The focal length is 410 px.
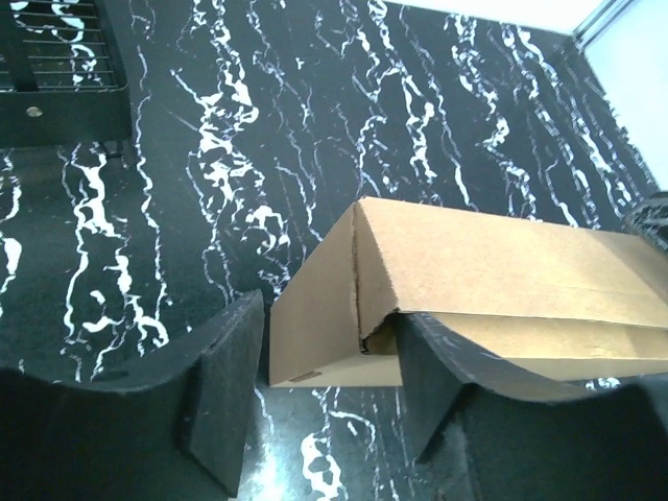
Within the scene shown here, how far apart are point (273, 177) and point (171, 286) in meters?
0.13

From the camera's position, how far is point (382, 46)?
19.67 inches

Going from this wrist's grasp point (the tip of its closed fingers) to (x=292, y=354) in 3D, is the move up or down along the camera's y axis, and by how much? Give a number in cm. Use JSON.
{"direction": "down", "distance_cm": 3.8}

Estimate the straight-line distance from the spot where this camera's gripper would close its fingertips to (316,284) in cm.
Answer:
5.0

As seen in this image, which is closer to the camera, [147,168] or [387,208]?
[387,208]

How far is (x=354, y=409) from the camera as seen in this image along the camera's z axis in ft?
1.03

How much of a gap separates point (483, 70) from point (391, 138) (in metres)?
0.22

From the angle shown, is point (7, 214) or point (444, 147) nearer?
point (7, 214)

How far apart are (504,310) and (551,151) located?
47.0 centimetres

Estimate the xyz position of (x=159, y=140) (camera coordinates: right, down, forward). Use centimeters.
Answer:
(-15.3, -9.9, 35.1)

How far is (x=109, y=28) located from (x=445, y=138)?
1.138 feet

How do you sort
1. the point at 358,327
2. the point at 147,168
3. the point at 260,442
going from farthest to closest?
the point at 147,168 → the point at 260,442 → the point at 358,327

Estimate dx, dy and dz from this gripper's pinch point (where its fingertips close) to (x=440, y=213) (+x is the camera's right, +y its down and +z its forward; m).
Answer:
(0.046, -0.037, 0.022)

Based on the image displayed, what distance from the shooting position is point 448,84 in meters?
0.51

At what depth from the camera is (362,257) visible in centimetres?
15.2

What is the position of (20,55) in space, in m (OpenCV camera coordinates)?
(-0.187, -0.118, 0.239)

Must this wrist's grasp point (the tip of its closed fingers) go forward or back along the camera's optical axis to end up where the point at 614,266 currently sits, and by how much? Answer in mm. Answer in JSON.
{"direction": "forward", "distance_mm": 37}

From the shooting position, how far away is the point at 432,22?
55.6cm

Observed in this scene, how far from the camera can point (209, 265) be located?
0.32 meters

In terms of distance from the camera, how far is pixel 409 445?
31.6cm

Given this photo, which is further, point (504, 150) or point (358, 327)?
point (504, 150)

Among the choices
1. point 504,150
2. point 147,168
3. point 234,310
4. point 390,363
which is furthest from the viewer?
point 504,150

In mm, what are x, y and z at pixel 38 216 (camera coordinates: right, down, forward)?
(-218, -28, 295)

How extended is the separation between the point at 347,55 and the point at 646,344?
413mm

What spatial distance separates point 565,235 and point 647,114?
63.0 centimetres

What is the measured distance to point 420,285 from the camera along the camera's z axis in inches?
5.31

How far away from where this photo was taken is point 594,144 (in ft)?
1.85
